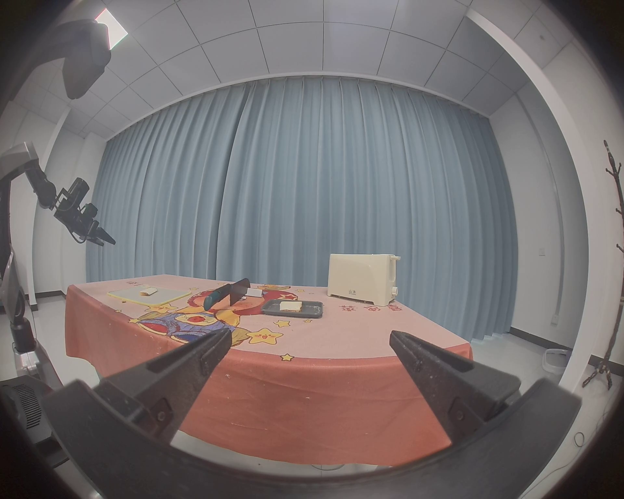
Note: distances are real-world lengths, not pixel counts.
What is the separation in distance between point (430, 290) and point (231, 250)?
67.95 inches

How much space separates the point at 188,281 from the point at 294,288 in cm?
52.7

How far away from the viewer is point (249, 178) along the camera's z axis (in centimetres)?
131.0

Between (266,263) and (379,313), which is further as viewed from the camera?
(266,263)

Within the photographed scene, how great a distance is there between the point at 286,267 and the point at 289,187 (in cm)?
64.4

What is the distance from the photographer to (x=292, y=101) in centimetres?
136.8

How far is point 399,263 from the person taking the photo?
1281 millimetres

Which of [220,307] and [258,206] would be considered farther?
[258,206]

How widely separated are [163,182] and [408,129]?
256.4 centimetres

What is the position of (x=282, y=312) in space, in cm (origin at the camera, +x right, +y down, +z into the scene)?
(-7.1, 15.1, 39.7)

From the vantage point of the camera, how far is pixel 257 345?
9.77 inches

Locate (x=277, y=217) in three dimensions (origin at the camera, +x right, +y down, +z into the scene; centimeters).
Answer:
(-27.6, -25.9, 131.5)

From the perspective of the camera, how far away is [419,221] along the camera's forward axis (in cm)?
128.1

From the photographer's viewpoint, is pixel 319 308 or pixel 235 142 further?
pixel 235 142

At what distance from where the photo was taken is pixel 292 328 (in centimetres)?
32.7

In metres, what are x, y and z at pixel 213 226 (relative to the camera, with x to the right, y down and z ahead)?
(-0.829, -0.197, 1.305)

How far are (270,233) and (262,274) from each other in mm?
326

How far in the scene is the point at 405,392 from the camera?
19.1 cm

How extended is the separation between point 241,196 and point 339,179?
821 mm

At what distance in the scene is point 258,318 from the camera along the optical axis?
364mm

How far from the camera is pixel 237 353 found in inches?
8.53
